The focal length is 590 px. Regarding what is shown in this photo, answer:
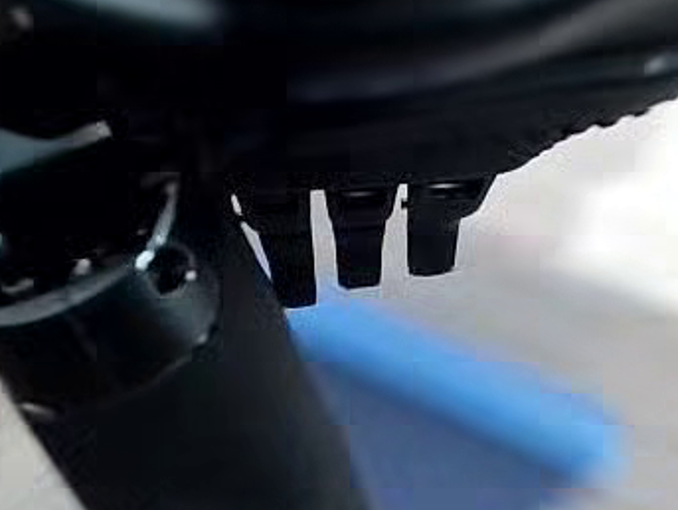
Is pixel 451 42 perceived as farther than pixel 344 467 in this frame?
No

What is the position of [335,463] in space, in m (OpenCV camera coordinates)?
(-0.001, 0.029, 0.081)

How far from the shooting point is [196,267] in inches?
2.44

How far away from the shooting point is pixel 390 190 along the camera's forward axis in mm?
102

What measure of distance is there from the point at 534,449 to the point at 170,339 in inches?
8.14

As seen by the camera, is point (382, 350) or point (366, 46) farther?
point (382, 350)

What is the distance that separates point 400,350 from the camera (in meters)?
0.252

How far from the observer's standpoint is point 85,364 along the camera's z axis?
0.058 meters

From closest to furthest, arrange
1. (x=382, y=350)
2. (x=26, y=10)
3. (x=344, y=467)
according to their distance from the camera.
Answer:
(x=26, y=10)
(x=344, y=467)
(x=382, y=350)

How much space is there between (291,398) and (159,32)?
4.3cm

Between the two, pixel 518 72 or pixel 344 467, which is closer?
pixel 518 72

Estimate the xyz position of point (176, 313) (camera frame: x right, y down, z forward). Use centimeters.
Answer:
(-1.7, 0.6, 6.0)

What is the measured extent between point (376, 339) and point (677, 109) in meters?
0.155

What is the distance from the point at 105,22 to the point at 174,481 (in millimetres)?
48

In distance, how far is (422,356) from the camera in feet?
0.823

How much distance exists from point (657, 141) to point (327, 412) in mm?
250

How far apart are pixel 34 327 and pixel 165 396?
15 mm

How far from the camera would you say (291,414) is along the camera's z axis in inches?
2.87

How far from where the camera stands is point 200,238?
0.063 meters

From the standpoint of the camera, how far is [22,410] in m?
0.062

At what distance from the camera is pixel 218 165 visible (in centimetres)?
6.5

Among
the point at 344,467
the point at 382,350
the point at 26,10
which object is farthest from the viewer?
the point at 382,350

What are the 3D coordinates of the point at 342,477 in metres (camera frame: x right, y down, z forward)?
(0.001, 0.032, 0.082)
